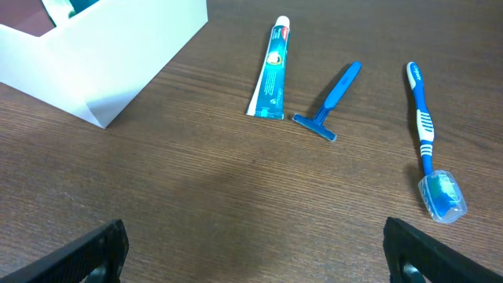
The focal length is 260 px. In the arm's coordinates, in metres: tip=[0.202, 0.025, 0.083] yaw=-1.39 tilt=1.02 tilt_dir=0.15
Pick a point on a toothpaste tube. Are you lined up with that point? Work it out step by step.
Toothpaste tube: pixel (266, 104)
Going straight down, the gripper lands at: (241, 268)
Gap right in the image ≈ 0.019 m
Gap up in the image ≈ 0.140 m
Image right, in the arm's axes = (cos(yaw), sin(yaw)) = (cos(-1.39), sin(-1.39)) = (0.180, -0.984)
Image up, in the arm's axes = (-sin(yaw), cos(yaw)) = (0.984, 0.180)
Move = gap right × image right + gap up × image up = 0.019 × (0.180, -0.984) + 0.140 × (0.984, 0.180) = (0.141, 0.007) m
New position = tip + move = (0.202, 0.025) + (0.141, 0.007) = (0.343, 0.032) m
Distance to move = √(0.141² + 0.007²) = 0.141 m
Lined up (within 0.02 m)? 0.141 ≥ 0.02, so no
